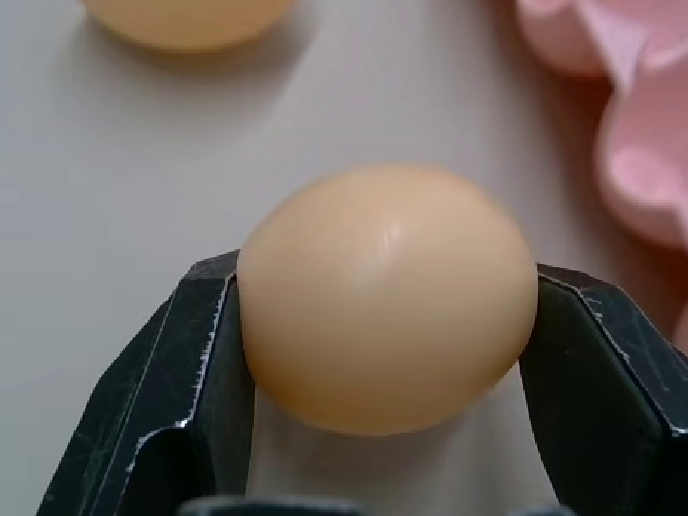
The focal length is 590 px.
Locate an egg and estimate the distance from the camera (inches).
column 389, row 295, 3 inches

